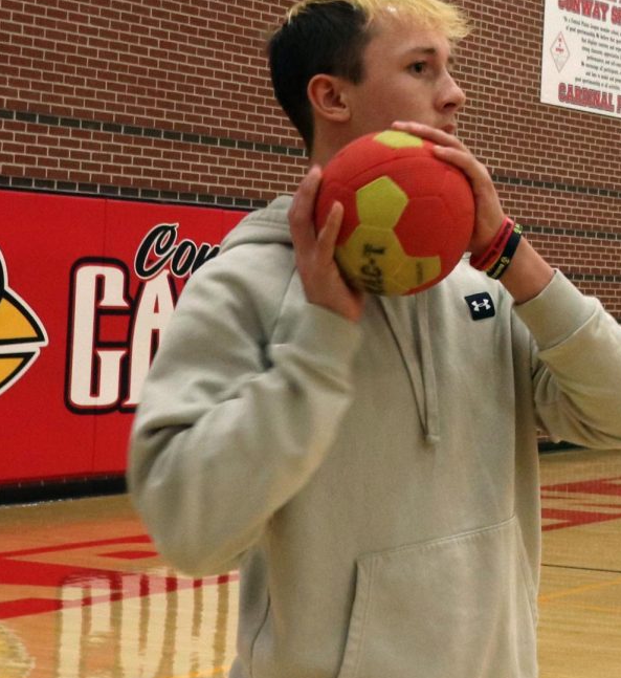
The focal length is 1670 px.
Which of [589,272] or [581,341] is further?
[589,272]

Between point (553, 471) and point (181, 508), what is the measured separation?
11.5 m

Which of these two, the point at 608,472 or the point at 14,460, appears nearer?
the point at 14,460

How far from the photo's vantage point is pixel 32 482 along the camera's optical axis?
401 inches

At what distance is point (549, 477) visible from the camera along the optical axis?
12.5 metres

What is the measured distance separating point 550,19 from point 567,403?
496 inches

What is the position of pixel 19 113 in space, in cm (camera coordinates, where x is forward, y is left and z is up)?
(987, 171, 132)

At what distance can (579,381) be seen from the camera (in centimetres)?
184

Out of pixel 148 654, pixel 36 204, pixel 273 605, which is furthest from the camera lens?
pixel 36 204

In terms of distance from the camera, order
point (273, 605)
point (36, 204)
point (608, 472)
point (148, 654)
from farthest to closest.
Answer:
point (608, 472) > point (36, 204) > point (148, 654) > point (273, 605)

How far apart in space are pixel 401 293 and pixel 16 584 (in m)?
6.01

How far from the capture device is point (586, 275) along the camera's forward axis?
48.2ft

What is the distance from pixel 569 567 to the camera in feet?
27.3

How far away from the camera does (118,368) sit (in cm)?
1055

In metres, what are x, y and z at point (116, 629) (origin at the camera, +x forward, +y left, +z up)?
(6.58, 0.75, -1.13)

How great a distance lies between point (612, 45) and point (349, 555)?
44.9 ft

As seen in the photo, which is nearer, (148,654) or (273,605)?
(273,605)

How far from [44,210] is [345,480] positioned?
8.44m

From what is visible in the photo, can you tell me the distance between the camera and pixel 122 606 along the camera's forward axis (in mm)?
7058

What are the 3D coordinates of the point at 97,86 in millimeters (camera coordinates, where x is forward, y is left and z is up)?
(10313, 1306, 1553)

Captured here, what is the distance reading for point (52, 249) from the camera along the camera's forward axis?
33.0ft

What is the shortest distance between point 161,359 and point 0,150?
827 cm

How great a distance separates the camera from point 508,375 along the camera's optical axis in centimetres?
194
